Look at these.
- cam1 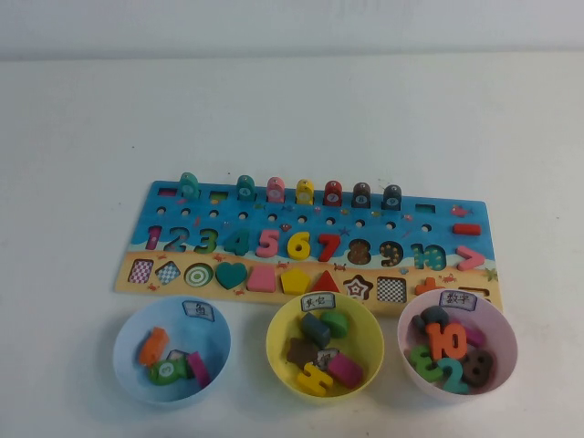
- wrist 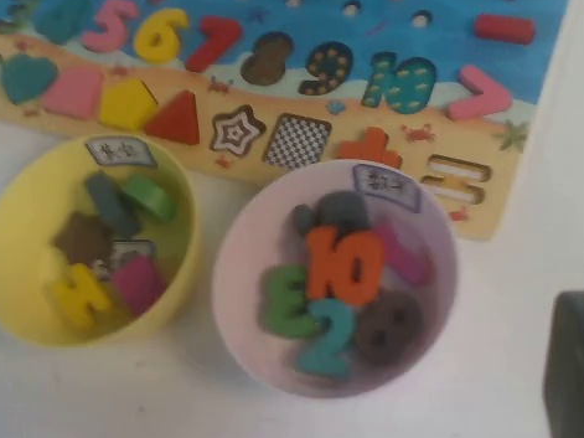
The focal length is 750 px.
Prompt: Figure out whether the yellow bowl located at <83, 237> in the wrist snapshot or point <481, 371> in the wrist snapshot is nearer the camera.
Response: point <481, 371> in the wrist snapshot

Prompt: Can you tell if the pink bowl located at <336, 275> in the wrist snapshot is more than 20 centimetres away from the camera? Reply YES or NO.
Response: YES

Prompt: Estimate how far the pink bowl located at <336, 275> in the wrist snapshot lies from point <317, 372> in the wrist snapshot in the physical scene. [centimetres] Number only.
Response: 4.9

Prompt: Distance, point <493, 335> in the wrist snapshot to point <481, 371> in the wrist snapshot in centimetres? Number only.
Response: 1.9

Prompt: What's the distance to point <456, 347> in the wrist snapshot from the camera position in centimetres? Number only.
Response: 37.7

